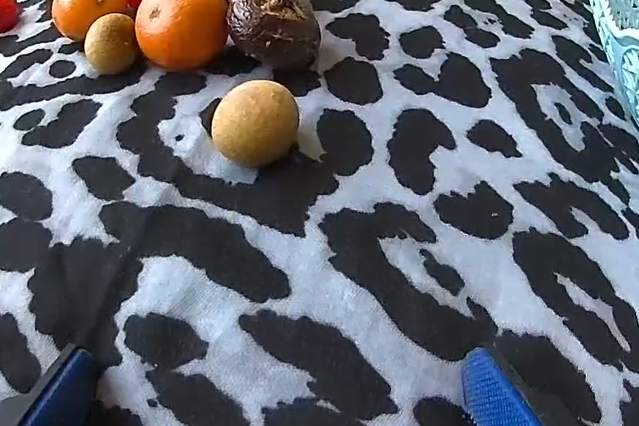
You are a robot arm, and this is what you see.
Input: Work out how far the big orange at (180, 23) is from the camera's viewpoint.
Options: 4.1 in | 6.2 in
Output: 6.2 in
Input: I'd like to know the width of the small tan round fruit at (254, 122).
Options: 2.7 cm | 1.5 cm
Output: 2.7 cm
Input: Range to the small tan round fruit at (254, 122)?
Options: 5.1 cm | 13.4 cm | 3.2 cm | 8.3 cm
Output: 13.4 cm
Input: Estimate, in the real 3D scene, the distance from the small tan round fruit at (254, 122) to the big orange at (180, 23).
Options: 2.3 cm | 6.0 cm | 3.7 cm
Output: 6.0 cm
